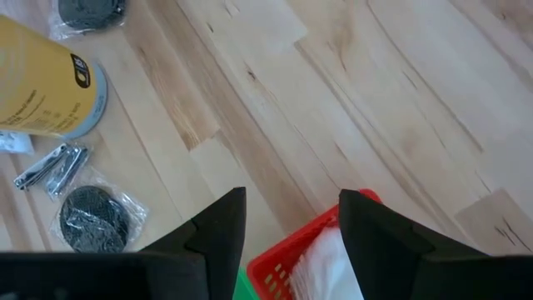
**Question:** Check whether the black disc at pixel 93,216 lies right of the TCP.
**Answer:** no

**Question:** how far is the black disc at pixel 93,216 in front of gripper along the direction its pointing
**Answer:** 158 millimetres

